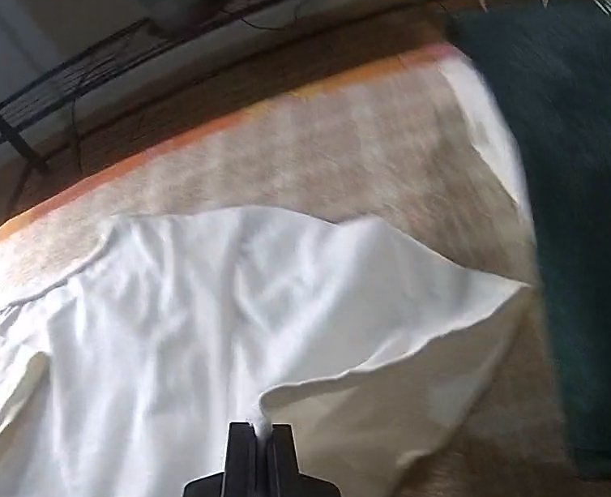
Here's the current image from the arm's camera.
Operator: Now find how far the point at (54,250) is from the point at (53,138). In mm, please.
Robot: 1059 millimeters
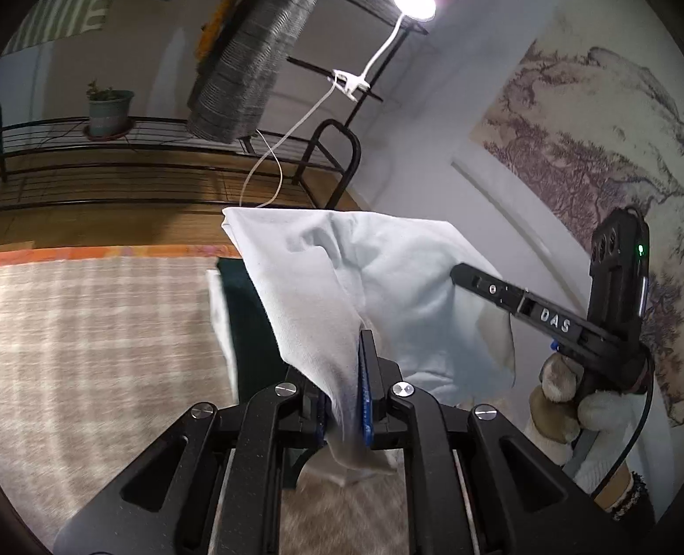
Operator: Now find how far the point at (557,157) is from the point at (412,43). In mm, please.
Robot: 882 millimeters
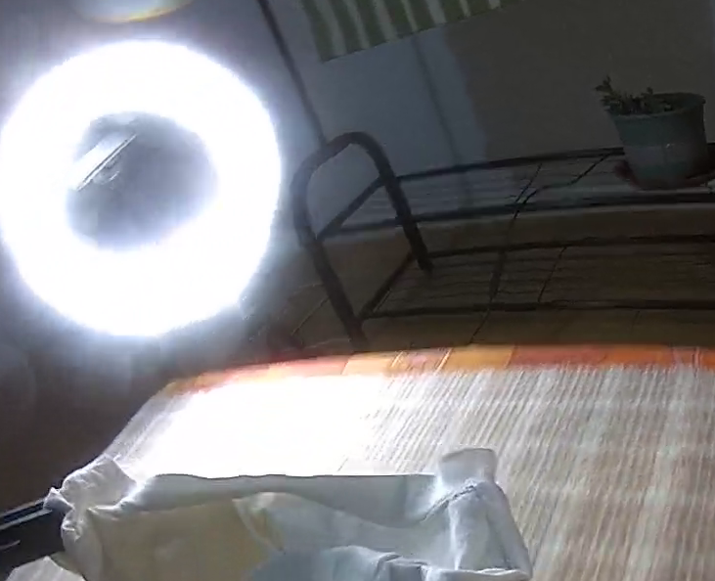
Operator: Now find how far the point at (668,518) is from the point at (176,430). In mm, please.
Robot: 435 millimeters
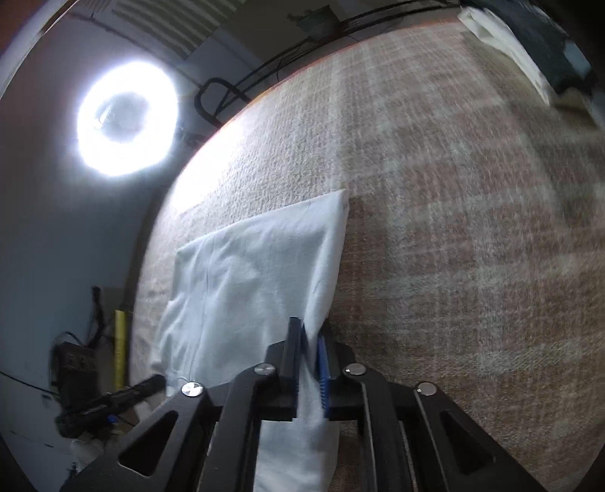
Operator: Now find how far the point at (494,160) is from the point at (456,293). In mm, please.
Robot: 71 millimeters
